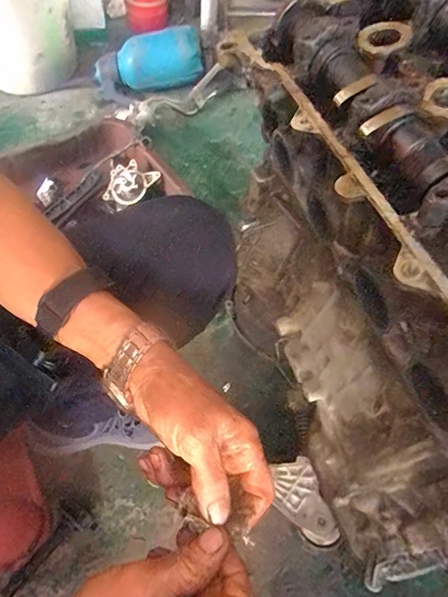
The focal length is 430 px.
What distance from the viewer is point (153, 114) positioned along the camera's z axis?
1.07 meters

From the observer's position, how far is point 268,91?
356mm

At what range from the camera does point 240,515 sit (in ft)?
0.90

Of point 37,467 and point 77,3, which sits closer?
point 37,467

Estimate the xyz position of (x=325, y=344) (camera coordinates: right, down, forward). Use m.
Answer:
(0.115, 0.055, 0.516)

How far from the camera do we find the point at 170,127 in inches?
42.23

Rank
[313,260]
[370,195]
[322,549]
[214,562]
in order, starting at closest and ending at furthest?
[214,562], [370,195], [313,260], [322,549]

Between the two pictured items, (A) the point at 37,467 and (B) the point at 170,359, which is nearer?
(B) the point at 170,359

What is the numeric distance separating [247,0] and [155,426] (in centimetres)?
130.6

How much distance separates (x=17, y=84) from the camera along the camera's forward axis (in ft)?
3.57

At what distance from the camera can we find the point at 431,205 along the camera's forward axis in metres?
0.25

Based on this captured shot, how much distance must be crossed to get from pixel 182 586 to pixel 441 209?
252mm

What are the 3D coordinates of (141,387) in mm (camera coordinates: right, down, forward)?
(-58, 62, 291)

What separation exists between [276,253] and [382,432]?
0.25 m

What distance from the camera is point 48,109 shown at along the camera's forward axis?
1.11 metres

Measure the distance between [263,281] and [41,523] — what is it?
1.521 feet

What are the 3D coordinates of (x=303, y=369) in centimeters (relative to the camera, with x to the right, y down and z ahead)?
(9.6, 8.9, 54.8)

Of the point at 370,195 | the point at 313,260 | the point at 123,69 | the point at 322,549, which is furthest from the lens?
the point at 123,69

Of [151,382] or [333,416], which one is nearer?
[151,382]

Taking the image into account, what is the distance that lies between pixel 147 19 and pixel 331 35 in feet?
4.09

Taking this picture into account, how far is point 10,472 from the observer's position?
600 mm

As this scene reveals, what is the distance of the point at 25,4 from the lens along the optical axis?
93.4 cm

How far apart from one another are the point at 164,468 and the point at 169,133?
94.4 centimetres
